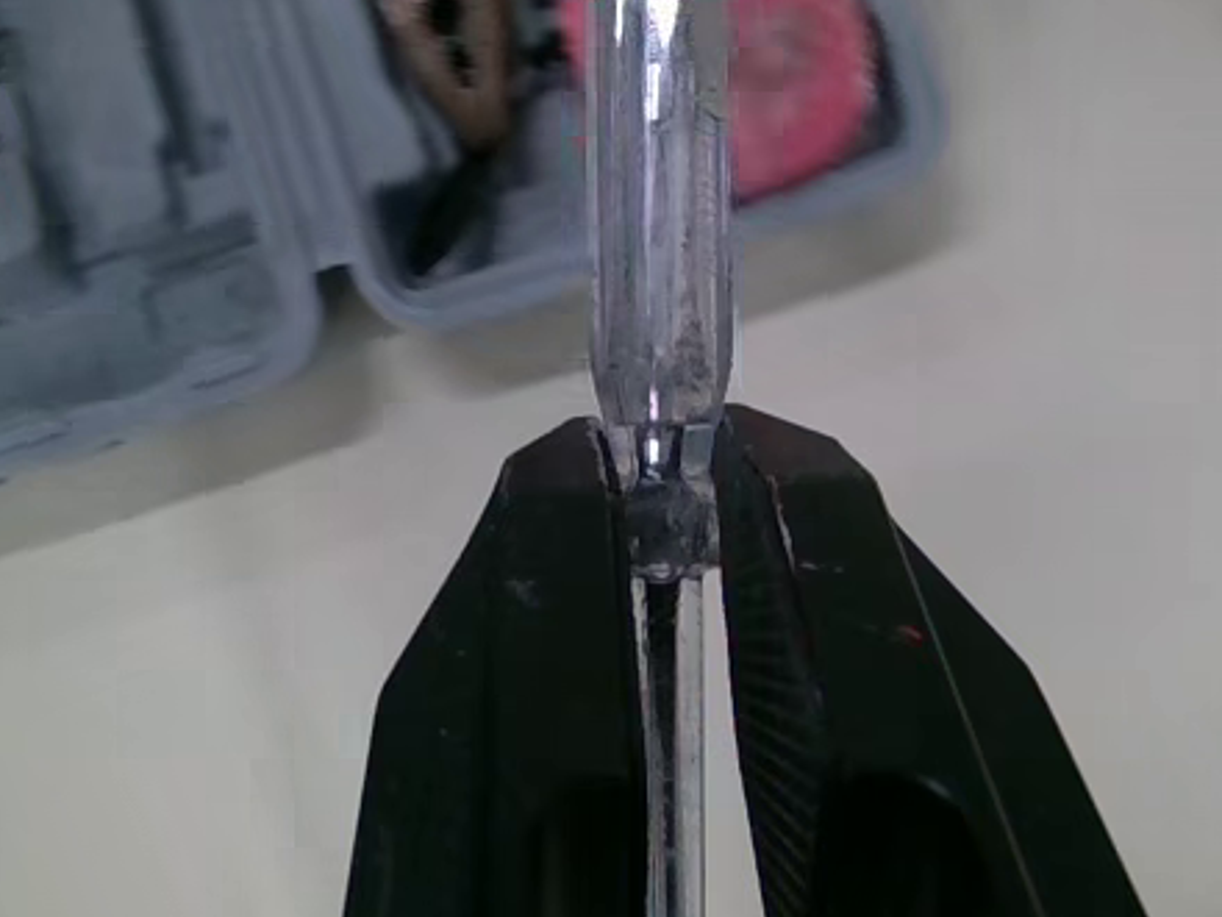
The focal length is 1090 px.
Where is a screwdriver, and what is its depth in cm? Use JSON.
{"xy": [656, 68], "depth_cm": 9.7}
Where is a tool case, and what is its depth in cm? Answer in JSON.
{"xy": [212, 143], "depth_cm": 22.1}
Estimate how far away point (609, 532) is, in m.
0.07
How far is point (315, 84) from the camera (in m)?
0.22
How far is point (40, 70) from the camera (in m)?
0.23
